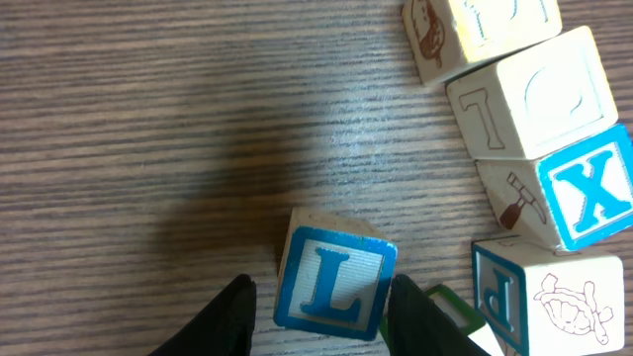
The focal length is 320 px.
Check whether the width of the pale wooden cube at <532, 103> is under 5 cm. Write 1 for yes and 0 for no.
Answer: 1
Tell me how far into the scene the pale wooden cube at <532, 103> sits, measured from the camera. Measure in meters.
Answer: roughly 0.088 m
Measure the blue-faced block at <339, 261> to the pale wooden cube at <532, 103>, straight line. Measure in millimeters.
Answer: roughly 69 mm
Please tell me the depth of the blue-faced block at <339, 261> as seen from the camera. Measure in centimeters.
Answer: roughly 8.7 cm
